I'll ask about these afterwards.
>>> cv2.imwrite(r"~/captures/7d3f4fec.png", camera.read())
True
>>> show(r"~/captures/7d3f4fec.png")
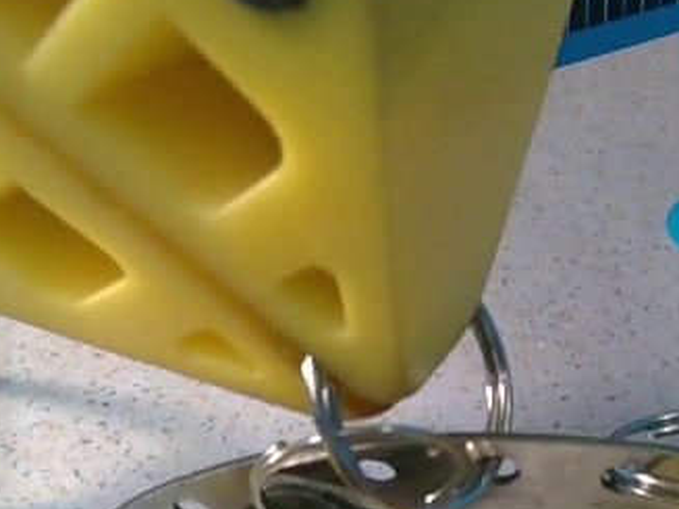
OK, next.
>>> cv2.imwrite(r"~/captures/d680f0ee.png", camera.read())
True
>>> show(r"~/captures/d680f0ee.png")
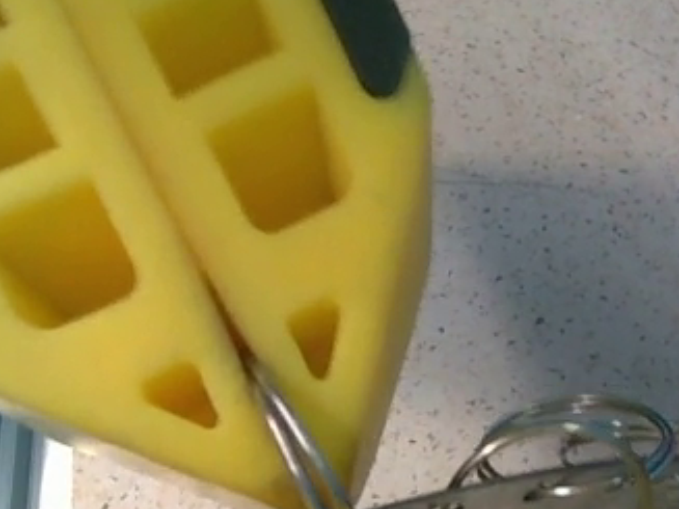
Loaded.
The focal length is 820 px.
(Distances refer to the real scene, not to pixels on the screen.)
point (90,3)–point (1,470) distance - 12 in
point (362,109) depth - 3 in
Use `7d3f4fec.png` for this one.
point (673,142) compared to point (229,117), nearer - point (229,117)
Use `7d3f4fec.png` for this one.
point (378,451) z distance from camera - 3 in
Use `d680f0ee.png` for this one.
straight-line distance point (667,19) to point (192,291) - 18 in
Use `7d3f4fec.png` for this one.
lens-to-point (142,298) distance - 2 in
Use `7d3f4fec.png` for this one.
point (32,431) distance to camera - 15 in
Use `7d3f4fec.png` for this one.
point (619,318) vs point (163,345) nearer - point (163,345)
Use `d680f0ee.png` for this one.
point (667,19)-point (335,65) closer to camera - point (335,65)
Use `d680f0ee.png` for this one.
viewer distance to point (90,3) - 3 in
